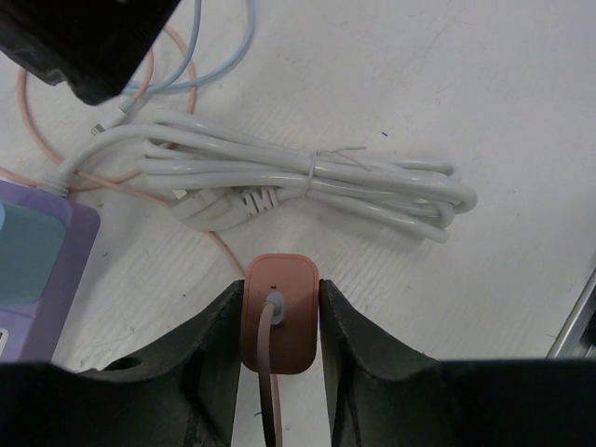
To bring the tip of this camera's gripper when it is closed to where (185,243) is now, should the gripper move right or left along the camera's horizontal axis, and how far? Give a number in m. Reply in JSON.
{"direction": "left", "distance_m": 0.058}

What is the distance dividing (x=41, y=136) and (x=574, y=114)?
13.22 inches

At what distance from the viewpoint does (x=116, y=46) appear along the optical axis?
4.8 centimetres

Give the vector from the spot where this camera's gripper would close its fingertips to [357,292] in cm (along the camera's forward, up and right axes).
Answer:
(6.4, -1.4, 3.9)

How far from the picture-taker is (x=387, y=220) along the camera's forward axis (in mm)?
193

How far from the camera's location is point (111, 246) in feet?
0.650

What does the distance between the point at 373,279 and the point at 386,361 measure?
14.6 cm

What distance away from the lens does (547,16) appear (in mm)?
252

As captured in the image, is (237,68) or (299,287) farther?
(237,68)

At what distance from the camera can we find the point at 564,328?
0.225 meters

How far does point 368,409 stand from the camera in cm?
5.5

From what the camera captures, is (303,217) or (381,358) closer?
(381,358)

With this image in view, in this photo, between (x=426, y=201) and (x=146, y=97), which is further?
(x=146, y=97)

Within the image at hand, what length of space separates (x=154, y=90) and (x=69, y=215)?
0.286 ft

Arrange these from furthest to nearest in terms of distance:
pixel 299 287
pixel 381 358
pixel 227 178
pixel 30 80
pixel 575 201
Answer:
pixel 575 201
pixel 30 80
pixel 227 178
pixel 299 287
pixel 381 358

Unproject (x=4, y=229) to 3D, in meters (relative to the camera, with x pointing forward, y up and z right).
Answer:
(0.129, -0.001, -0.108)

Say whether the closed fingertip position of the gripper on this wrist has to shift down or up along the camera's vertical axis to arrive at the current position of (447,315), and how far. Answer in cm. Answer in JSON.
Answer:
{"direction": "down", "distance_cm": 2.9}

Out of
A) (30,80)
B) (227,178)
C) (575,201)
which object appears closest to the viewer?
(227,178)

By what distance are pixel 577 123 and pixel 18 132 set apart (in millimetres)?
349

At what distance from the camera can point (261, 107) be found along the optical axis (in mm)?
218

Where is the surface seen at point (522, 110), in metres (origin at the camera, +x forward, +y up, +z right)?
(0.241, 0.078, 0.147)

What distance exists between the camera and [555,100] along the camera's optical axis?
0.245 meters

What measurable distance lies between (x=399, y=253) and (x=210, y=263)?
0.111 metres

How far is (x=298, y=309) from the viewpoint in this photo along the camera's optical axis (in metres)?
0.128

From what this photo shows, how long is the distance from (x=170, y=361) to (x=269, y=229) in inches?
5.49

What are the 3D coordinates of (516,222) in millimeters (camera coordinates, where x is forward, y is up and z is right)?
(230, 3, 136)

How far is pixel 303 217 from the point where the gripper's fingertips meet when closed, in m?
0.072
